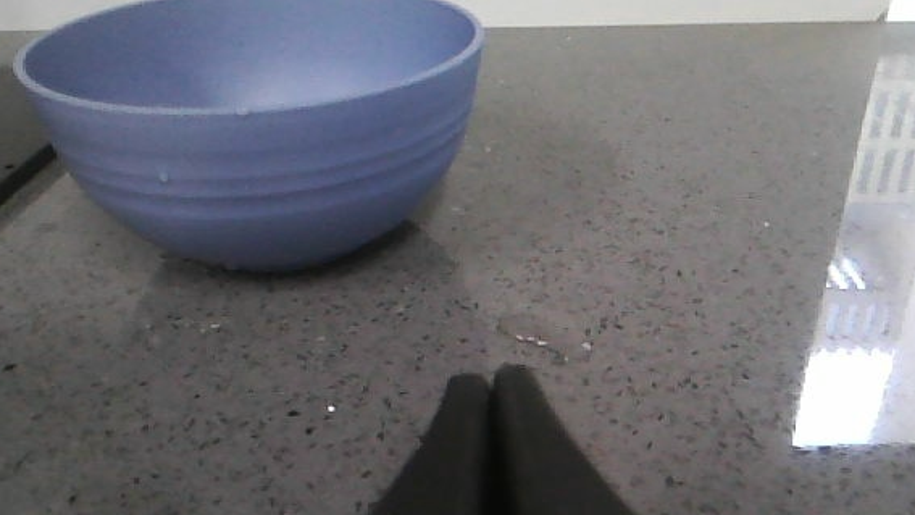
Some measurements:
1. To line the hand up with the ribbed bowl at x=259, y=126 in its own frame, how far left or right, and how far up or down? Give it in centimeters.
5.9 centimeters left, 2.2 centimeters up.
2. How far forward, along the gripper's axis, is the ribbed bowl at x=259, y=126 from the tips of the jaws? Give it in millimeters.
About 95 millimeters.
